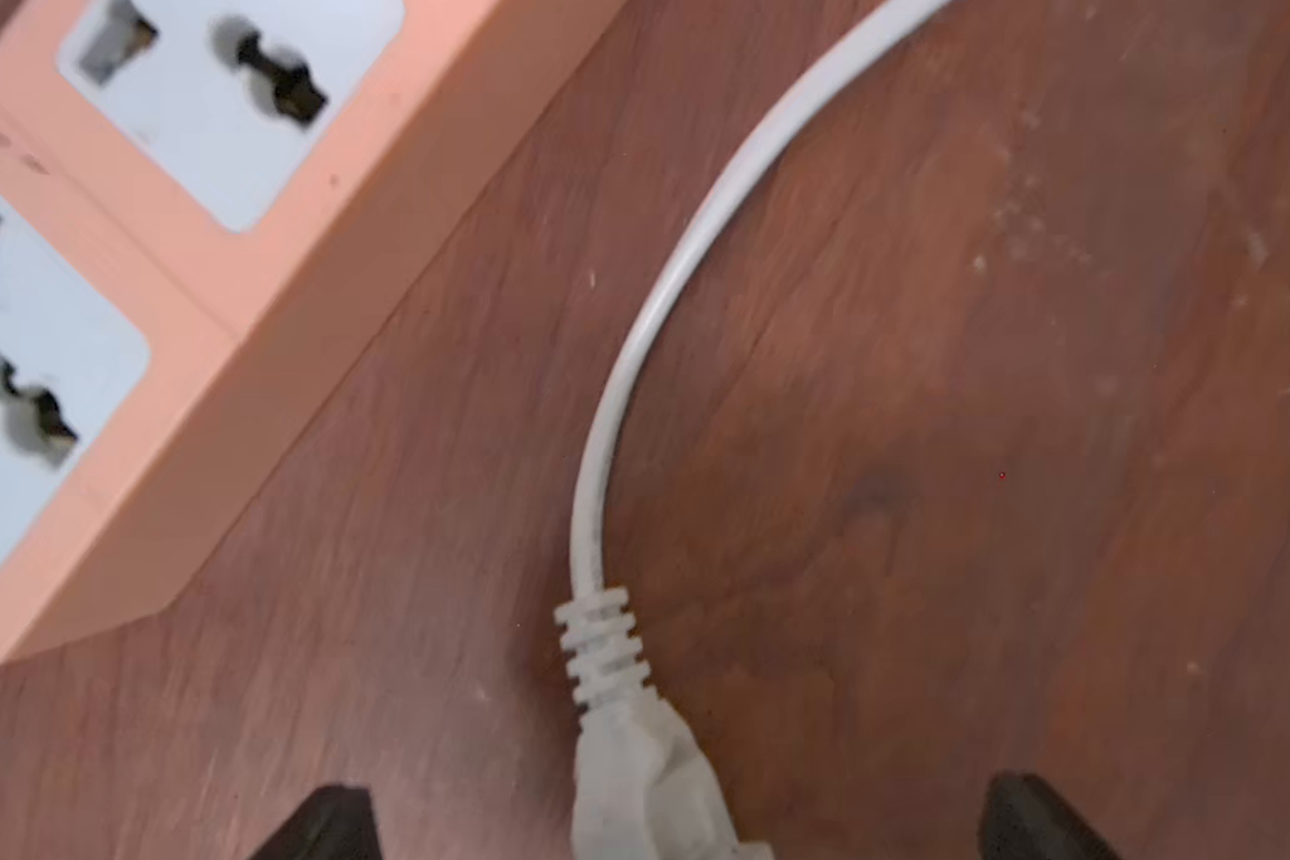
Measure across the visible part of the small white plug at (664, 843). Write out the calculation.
Real span ~ 2.2 cm
Opposite edges: (573, 846), (740, 841)
Apparent span = sqrt((740 - 573)**2 + (846 - 841)**2) = 167 px
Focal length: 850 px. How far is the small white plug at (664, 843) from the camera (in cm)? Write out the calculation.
Depth = focal length * real span / apparent span = 850 * 2.2 / 167 = 11.2 cm
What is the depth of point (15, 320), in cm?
10.1
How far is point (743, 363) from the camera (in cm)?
12.6
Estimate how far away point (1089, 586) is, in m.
0.120
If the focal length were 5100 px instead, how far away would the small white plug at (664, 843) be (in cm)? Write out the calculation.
Depth = focal length * real span / apparent span = 5100 * 2.2 / 167 = 67.2 cm
